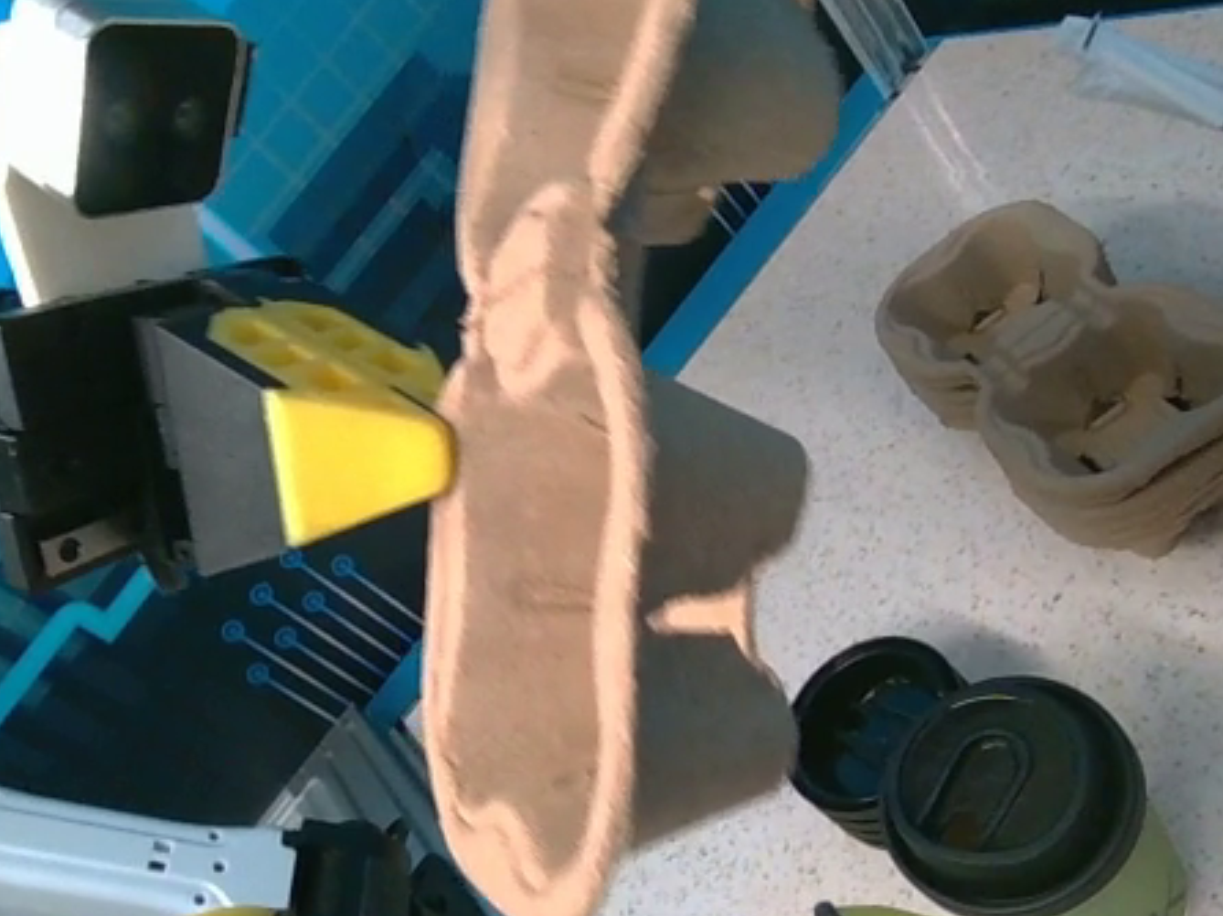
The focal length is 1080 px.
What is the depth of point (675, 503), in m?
0.150
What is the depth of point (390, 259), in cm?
80.6
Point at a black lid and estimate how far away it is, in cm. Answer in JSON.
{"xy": [870, 695], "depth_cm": 51.4}
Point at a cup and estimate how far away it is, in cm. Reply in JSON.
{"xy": [1021, 821], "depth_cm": 34.9}
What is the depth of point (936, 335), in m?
0.593
